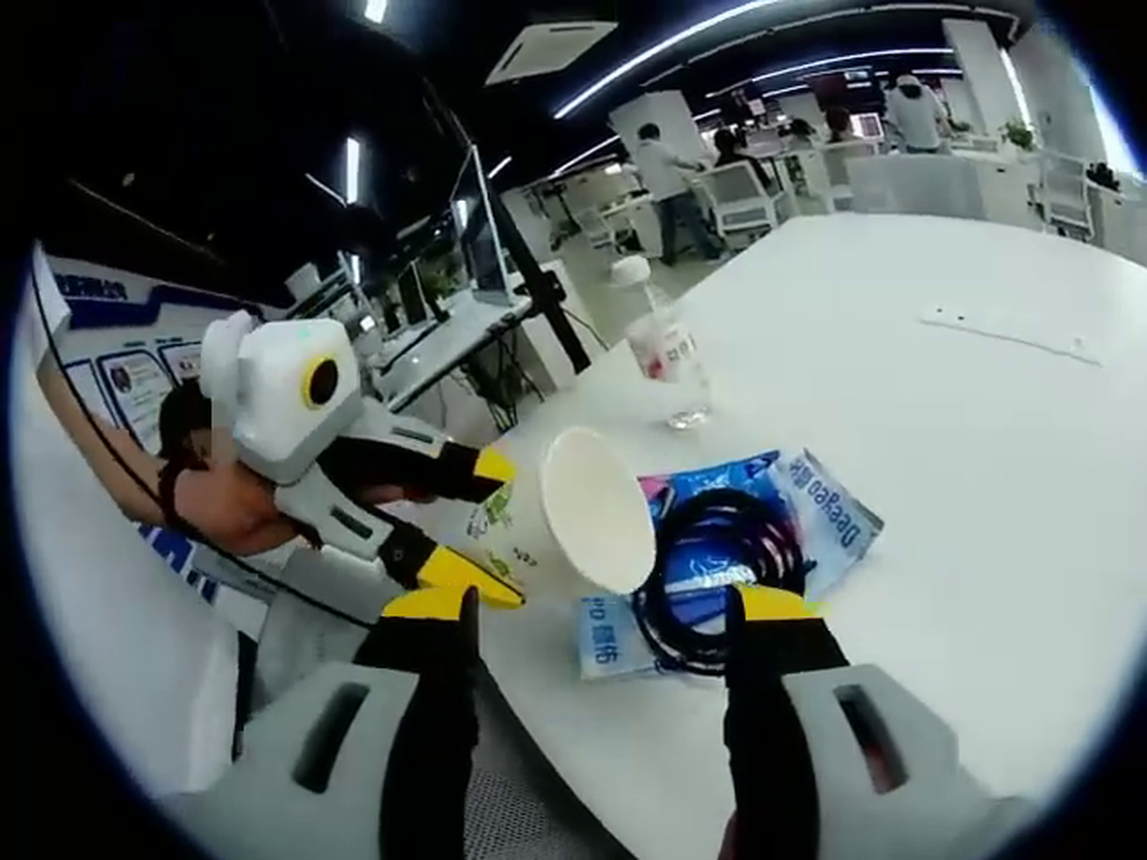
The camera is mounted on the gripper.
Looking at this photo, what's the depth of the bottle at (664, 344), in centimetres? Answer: Approximately 33 centimetres.
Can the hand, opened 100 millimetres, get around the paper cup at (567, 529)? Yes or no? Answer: yes
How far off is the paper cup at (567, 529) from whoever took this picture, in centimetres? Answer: Approximately 13 centimetres.
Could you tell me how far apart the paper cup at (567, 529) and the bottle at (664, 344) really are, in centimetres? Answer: That's roughly 23 centimetres.
